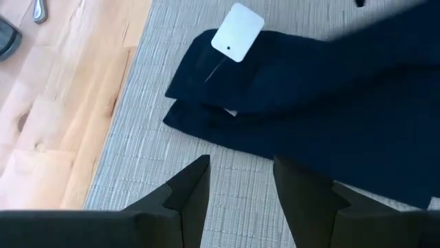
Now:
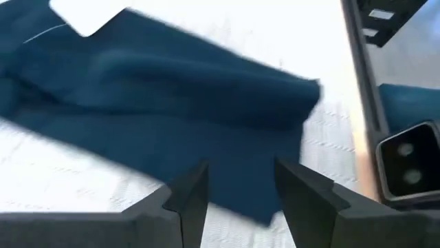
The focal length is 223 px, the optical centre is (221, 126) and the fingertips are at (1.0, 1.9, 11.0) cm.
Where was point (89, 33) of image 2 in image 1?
[242, 58]
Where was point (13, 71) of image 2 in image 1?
[204, 102]
